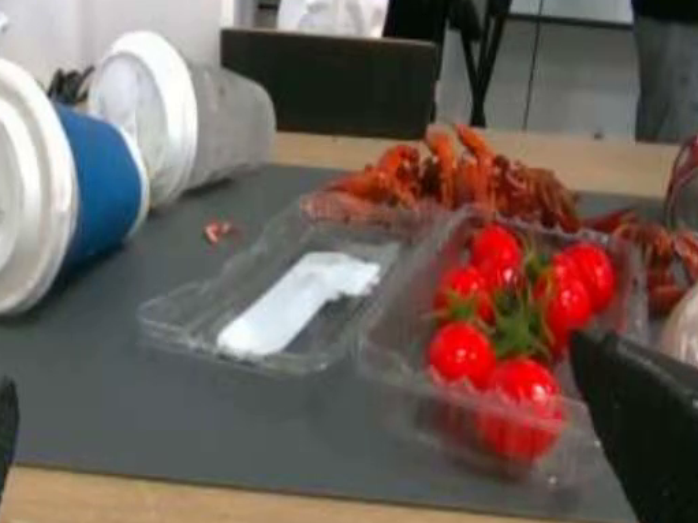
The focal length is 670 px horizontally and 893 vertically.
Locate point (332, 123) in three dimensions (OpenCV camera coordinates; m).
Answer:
(-0.021, -0.110, 0.731)

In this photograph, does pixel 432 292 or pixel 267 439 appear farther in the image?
pixel 432 292

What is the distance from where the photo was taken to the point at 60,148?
28.6cm

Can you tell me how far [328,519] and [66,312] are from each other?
0.168 meters

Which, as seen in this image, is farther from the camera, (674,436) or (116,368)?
(116,368)

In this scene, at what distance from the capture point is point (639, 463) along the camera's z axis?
106 millimetres

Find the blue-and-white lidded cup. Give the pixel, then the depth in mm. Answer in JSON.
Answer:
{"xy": [22, 185], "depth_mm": 274}

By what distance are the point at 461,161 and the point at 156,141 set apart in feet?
0.696

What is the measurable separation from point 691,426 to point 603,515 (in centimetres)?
16.5

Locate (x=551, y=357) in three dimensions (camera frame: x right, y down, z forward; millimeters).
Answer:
(90, 34, 323)

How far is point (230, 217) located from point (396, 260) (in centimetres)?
13.0

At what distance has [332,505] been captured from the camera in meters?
0.227

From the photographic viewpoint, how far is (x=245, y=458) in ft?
0.785

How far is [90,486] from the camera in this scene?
0.703 feet

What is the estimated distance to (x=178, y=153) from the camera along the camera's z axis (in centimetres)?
42.4

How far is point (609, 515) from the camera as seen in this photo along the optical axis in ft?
0.807

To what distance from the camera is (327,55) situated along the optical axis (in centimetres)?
71.0

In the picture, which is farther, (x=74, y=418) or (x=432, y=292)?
(x=432, y=292)
